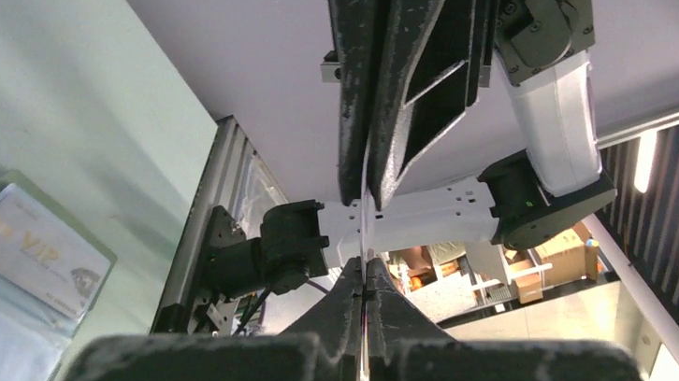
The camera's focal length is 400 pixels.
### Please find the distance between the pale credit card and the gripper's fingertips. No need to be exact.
roughly 0.28 m

